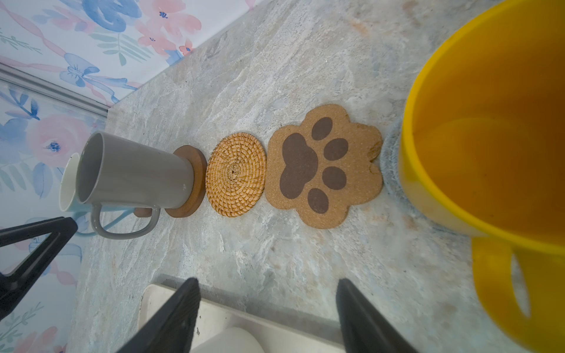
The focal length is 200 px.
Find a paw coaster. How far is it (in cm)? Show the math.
Location: (322, 174)
Edges: (272, 135), (374, 197)
Span in the image = sqrt((374 - 272)^2 + (197 - 135)^2) = 119 px
Real span ≈ 12.5 cm
Distance from the camera = focal length * real span / span in the image = 200 * 12.5 / 119 = 21.0 cm
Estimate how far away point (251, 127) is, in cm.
26.9
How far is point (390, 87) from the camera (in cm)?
18.2
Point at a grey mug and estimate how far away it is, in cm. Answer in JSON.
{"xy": [130, 174], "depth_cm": 22.6}
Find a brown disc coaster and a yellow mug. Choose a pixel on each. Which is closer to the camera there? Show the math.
Brown disc coaster: pixel (238, 159), depth ≈ 26.5 cm
Yellow mug: pixel (481, 155), depth ≈ 13.3 cm
Depths: 13.3 < 26.5
Closer: yellow mug
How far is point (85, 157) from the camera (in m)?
0.25
